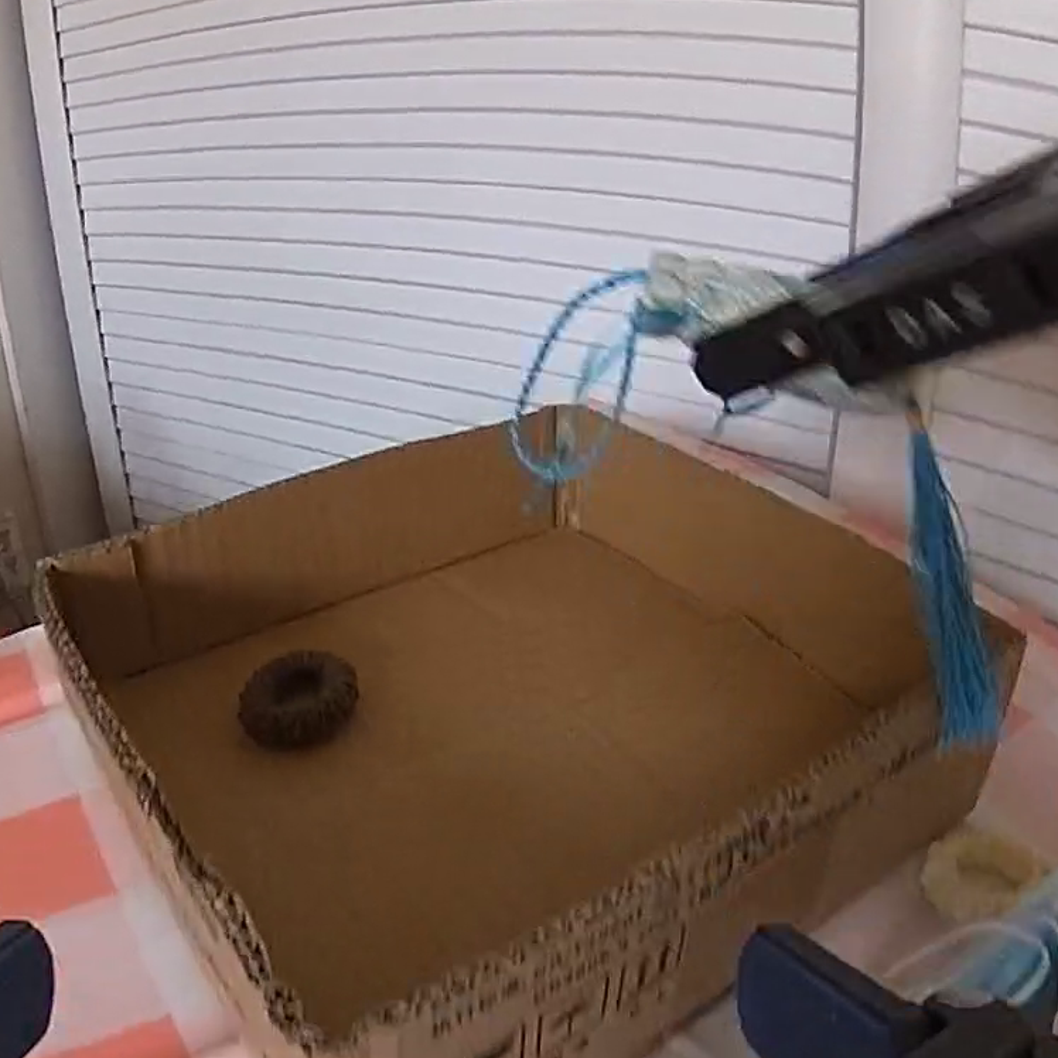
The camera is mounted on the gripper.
Suppose two grippers wait at opposite side edges of the image. Which one, right or left, has the longer reach to the dark scrunchie?
Answer:
right
Which thirds line would the dark scrunchie have to cross the centre of the frame to reach: right or left?
Answer:
right
